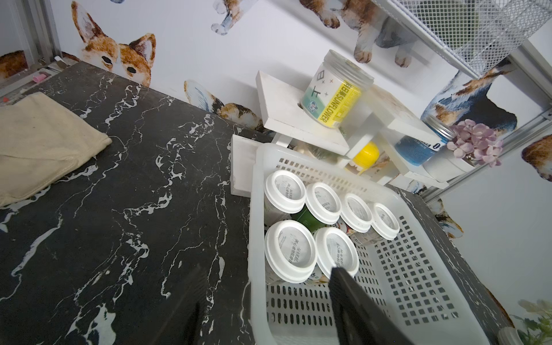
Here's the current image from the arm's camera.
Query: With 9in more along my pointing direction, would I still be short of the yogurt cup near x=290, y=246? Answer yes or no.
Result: No
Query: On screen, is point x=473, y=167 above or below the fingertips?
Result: Point x=473, y=167 appears above the fingertips in the image.
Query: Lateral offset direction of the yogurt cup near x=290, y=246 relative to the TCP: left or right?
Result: Pretty sure it's right.
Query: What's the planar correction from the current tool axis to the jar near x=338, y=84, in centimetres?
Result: To center the jar near x=338, y=84 on the tool axis, the gripper moves 10.0cm right and 6.3cm up.
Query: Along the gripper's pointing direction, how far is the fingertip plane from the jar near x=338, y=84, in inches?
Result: Close to 9.6in.
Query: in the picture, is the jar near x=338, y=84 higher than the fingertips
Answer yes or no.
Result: Yes.
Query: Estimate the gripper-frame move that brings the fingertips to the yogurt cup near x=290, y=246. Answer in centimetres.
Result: It's 2.5cm right, 10.5cm down and 11.5cm forward in the gripper's frame.
